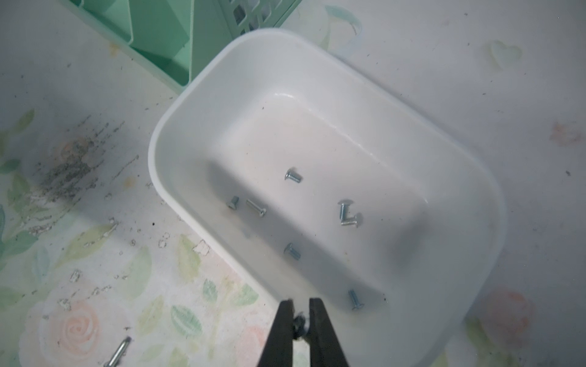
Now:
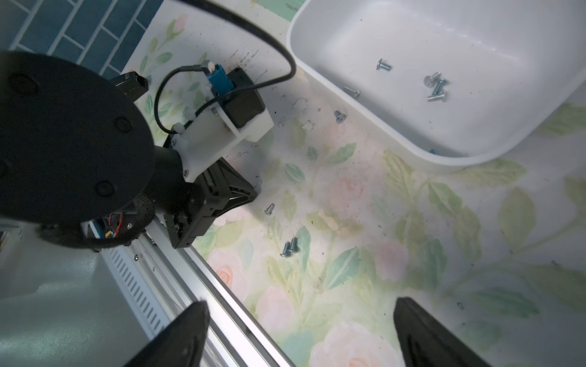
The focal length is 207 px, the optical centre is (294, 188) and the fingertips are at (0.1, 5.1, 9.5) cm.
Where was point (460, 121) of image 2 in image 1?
[374, 254]
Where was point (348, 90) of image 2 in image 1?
[252, 205]
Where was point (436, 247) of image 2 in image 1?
out of view
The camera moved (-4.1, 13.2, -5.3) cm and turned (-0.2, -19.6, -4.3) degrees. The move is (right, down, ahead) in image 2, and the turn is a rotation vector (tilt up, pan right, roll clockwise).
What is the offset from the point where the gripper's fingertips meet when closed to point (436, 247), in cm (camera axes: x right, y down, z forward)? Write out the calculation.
Match in image 1: out of view, so can't triangulate
Estimated depth ≈ 20.4 cm
Right of the camera ≈ 14.1 cm
Down from the camera ≈ 5.4 cm
Offset = (right, down, depth) - fingertips = (14.1, 5.4, 20.4) - (0.1, 5.1, 9.5) = (14.0, 0.3, 10.9) cm
Between the fingers? no
